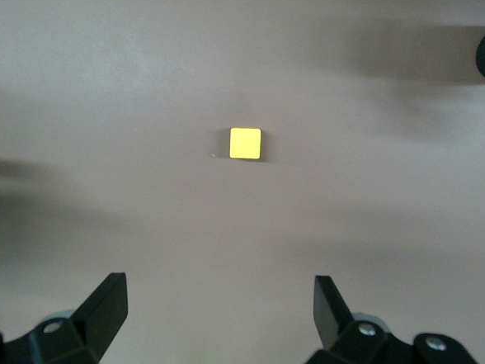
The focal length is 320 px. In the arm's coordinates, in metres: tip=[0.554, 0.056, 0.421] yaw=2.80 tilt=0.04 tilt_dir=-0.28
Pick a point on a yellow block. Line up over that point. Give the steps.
Yellow block: at (245, 143)
Spot straight below the gripper: (246, 172)
Gap right in the image ≈ 0.000 m
Gap up in the image ≈ 0.055 m
Image right, in the arm's axes = (cos(yaw), sin(yaw)) = (cos(2.80), sin(2.80)) = (-0.942, 0.335)
Image up, in the arm's axes = (-sin(yaw), cos(yaw)) = (-0.335, -0.942)
Move = gap right × image right + gap up × image up = 0.000 × (-0.942, 0.335) + 0.055 × (-0.335, -0.942) = (-0.018, -0.052) m
Target = tip + move = (0.554, 0.056) + (-0.018, -0.052) = (0.536, 0.004) m
Distance to move = √((-0.018)² + (-0.052)²) = 0.055 m
Lined up to begin with (within 0.02 m)? 0.055 ≥ 0.02, so no
